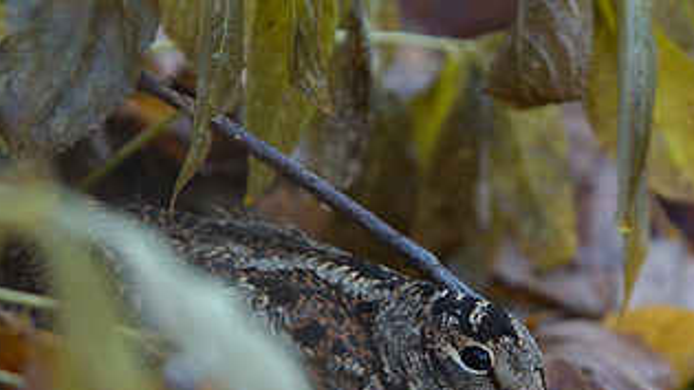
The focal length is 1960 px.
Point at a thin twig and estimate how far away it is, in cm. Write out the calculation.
Location: (316, 188)
Edge pixels: (144, 73), (474, 294)
Span in the image = √((474 - 144)² + (294 - 73)²) = 397 px
Actual span ≈ 15.5 cm
Distance from the camera = focal length · actual span / span in the image = 1960 · 15.5 / 397 = 76.5 cm
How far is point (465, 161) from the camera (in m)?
0.95
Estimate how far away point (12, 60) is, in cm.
71.3
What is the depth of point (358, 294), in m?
0.76
